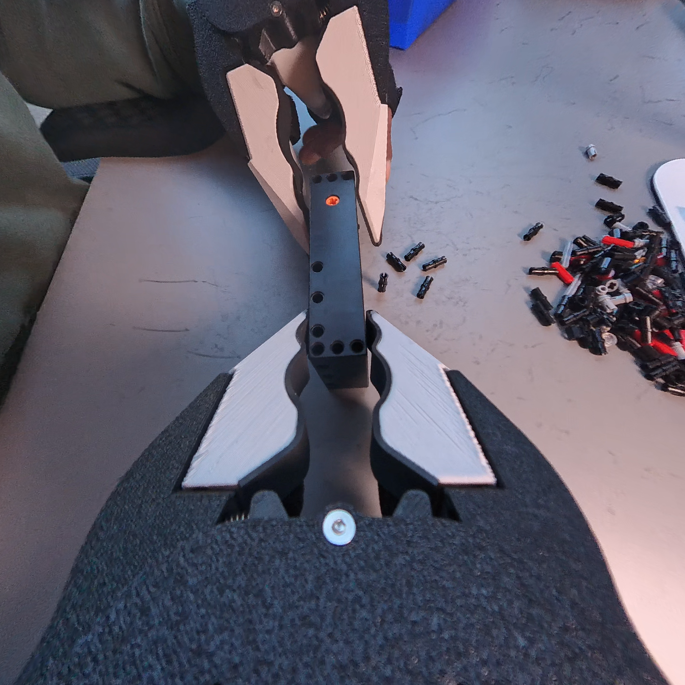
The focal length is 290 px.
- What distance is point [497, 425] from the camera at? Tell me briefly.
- The picture puts point [497, 425] at a depth of 3 inches.
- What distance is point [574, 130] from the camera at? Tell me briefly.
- The picture puts point [574, 130] at a depth of 9 inches.
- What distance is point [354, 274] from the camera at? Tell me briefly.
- The picture puts point [354, 274] at a depth of 5 inches.
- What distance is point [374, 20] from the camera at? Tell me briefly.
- The picture puts point [374, 20] at a depth of 5 inches.
